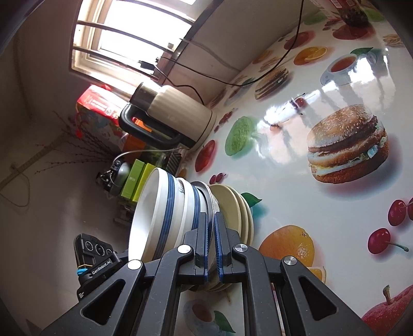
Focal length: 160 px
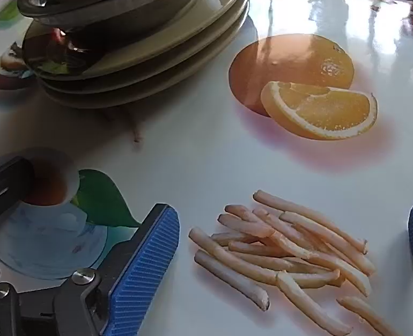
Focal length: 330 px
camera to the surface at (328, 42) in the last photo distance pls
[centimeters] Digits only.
16.6
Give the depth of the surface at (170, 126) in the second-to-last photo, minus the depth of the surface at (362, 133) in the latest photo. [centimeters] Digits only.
26.8
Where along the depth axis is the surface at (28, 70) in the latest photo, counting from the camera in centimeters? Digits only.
22.2
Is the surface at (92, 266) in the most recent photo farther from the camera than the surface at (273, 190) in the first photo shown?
no
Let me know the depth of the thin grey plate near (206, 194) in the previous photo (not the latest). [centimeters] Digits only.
15.1
